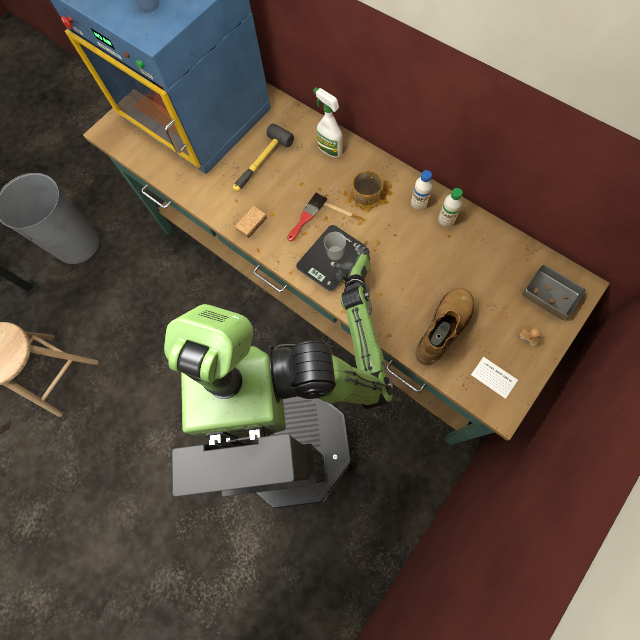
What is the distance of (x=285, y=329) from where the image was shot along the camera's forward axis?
2.410 m

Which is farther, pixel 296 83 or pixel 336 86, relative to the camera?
pixel 296 83

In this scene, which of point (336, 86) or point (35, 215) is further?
point (35, 215)

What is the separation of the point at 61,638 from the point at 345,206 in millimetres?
2237

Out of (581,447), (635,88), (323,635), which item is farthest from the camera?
(323,635)

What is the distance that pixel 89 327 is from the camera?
247.2 cm

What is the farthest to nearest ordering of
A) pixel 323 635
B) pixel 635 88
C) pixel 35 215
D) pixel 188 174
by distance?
pixel 35 215 > pixel 323 635 > pixel 188 174 > pixel 635 88

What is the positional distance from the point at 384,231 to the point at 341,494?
1252 millimetres

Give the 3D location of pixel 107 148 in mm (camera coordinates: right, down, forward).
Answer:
(-867, -700, 1838)

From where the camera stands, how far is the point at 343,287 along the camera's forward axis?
1.584 m

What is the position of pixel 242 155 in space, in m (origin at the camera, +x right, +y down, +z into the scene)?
(-0.308, -0.655, 1.791)

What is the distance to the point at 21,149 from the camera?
2.901m

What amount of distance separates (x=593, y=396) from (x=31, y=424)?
2509 millimetres

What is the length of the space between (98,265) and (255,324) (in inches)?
39.48

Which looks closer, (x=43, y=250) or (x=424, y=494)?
(x=424, y=494)

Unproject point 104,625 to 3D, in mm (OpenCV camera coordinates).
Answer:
(-958, 1358, 2002)

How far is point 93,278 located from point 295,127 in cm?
150.9

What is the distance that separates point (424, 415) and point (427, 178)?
3.928 ft

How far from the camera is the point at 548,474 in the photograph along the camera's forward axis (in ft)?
4.048

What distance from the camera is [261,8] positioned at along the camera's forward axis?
1581 mm

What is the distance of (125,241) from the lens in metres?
2.638

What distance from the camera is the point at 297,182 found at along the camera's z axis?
5.698 feet

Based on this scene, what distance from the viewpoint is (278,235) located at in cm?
166.5
